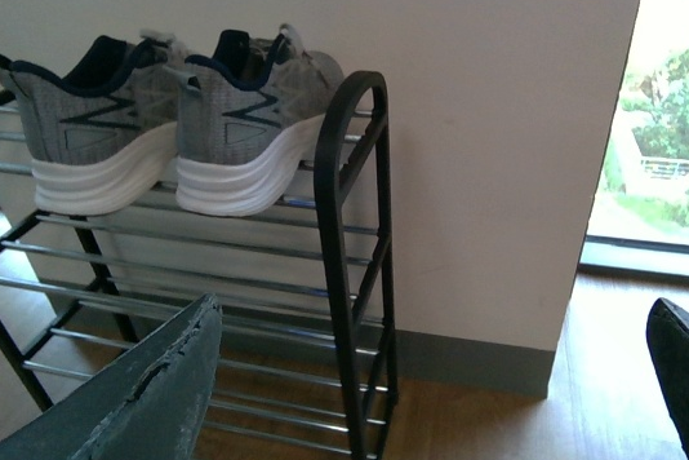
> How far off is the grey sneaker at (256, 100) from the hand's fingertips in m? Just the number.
0.312
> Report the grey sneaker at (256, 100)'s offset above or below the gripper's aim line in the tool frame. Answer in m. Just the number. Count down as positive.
0.059
